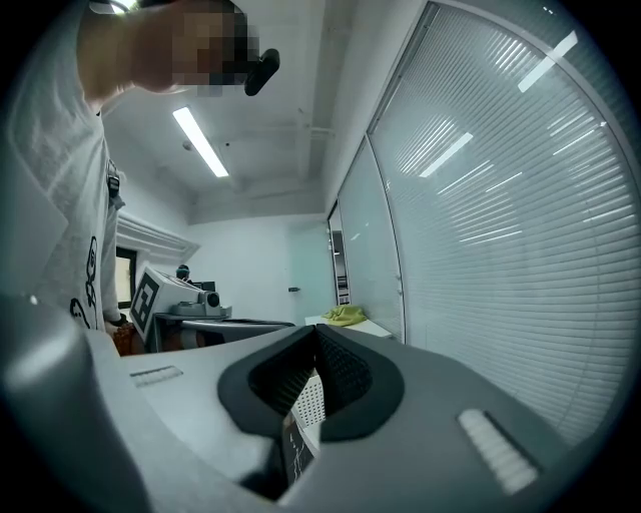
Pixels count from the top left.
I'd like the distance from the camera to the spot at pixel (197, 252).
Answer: About 2.82 metres
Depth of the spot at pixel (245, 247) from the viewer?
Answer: About 2.95 metres
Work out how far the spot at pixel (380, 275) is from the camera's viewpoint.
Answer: About 1.20 metres
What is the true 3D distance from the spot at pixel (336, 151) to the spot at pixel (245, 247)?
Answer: About 2.45 metres
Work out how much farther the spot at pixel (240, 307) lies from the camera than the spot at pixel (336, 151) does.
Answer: About 0.83 metres
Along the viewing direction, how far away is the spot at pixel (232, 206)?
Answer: About 3.04 metres
